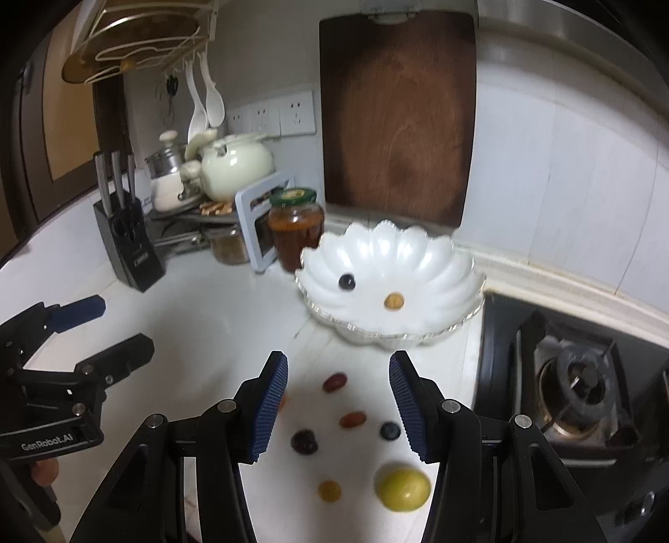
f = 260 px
<question>What is the distance between the small orange fruit near 329,491 and the yellow-green round fruit near 402,489, measured point to point?</question>
<answer>6.9 centimeters</answer>
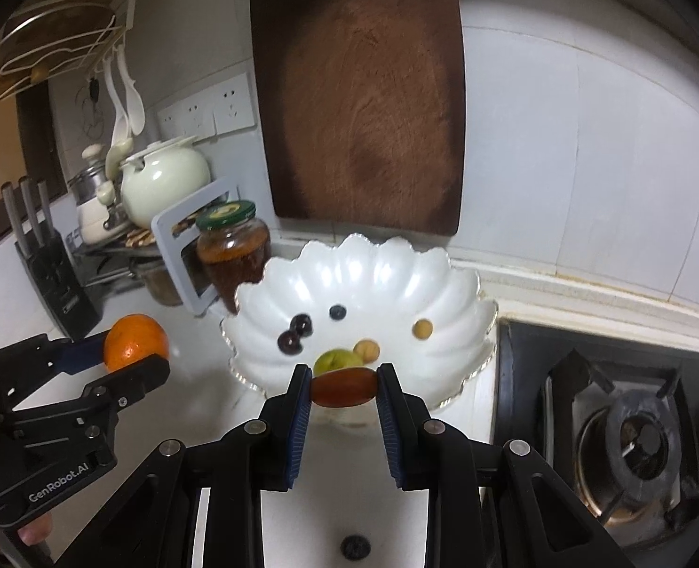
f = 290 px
<question>What is the distance between the point at 165,240 and the point at 285,497, measured point to point?</question>
<answer>32.1 centimeters</answer>
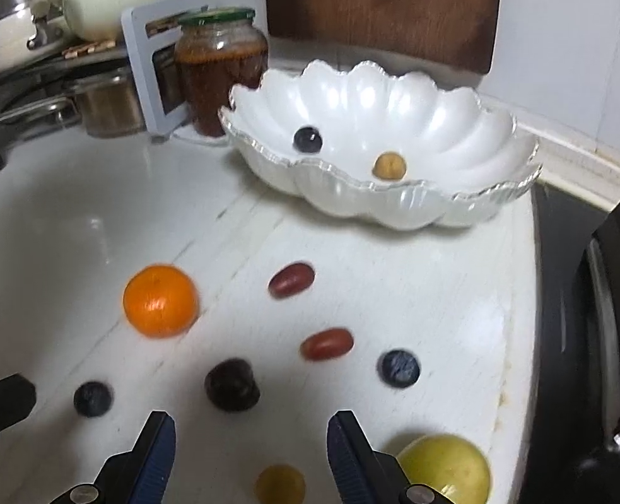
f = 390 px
<question>What is the distance between the blueberry near 307,139 and the small round yellow fruit near 280,489, measured point to point?</question>
<answer>30.3 centimeters</answer>
